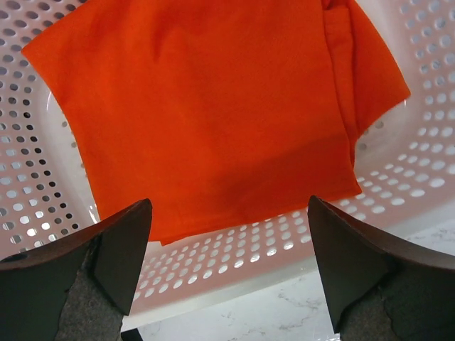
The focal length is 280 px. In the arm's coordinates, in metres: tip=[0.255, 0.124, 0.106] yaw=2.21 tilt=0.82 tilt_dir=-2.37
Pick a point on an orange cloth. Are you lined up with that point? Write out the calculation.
Orange cloth: at (223, 110)
Going straight down, the gripper lands at: (243, 188)
Error right in the image ≈ -0.015 m
Error up in the image ≈ 0.062 m
Image right, in the arm's axes = (cos(yaw), sin(yaw)) = (cos(2.21), sin(2.21)) = (-0.597, 0.803)
Image up, in the arm's axes = (-sin(yaw), cos(yaw)) = (-0.803, -0.597)
Move = error right × image right + error up × image up = -0.015 × (-0.597, 0.803) + 0.062 × (-0.803, -0.597) = (-0.041, -0.049) m
New position = tip + move = (0.255, 0.124) + (-0.041, -0.049) = (0.214, 0.075) m
Length of the move = √((-0.041)² + (-0.049)²) = 0.064 m
Lined up (within 0.02 m)? 0.064 ≥ 0.02, so no
